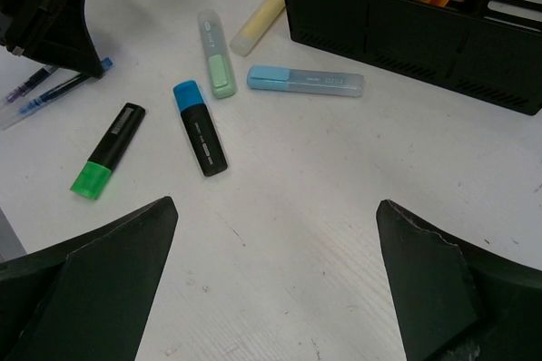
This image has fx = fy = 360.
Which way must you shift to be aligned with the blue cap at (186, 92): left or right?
Left.
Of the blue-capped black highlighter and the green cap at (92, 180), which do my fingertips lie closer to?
The blue-capped black highlighter.
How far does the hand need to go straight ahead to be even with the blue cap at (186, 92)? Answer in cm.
Around 20.4 centimeters.
